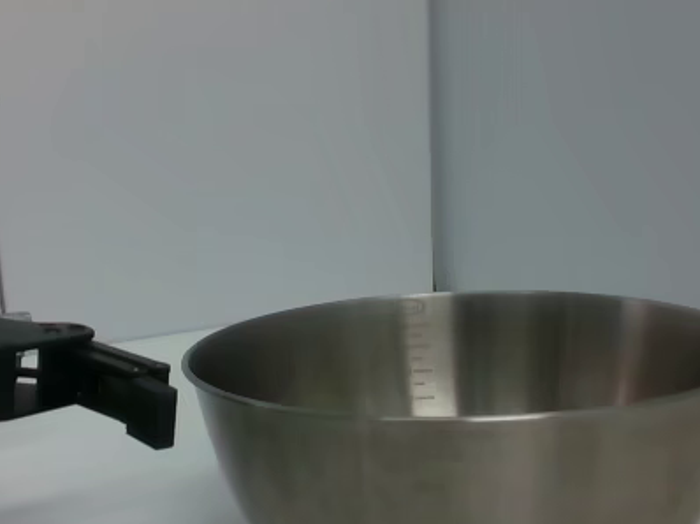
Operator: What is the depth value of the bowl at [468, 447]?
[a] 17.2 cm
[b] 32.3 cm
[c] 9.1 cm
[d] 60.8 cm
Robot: [b]
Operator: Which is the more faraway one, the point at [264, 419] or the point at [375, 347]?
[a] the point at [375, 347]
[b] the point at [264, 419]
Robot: [a]
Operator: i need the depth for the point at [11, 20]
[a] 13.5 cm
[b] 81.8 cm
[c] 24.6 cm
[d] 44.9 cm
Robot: [b]
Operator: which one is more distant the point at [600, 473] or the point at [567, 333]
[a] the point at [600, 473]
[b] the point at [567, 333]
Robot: [b]
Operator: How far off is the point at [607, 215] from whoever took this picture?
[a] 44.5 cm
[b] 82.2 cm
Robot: [b]
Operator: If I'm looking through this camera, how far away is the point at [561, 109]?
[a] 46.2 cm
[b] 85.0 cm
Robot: [b]
